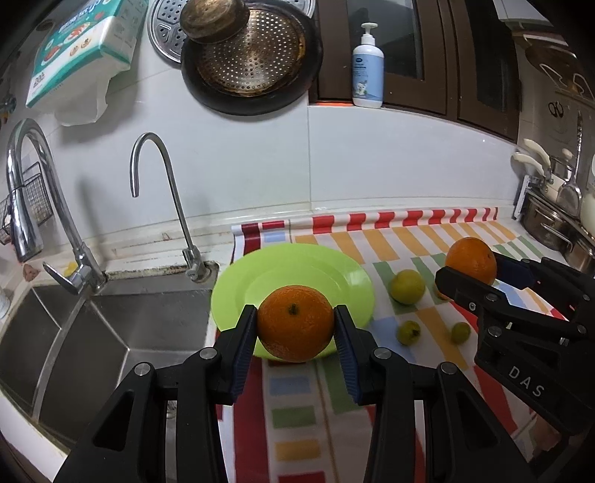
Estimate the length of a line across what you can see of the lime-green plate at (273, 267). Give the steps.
Physical size: about 22.1 cm
Edge pixels: (214, 287), (371, 283)
Size in the image = sqrt((371 - 214)^2 + (287 - 283)^2) = 157 px
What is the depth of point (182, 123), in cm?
31.6
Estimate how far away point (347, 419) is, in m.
0.17
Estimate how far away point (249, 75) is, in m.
0.26
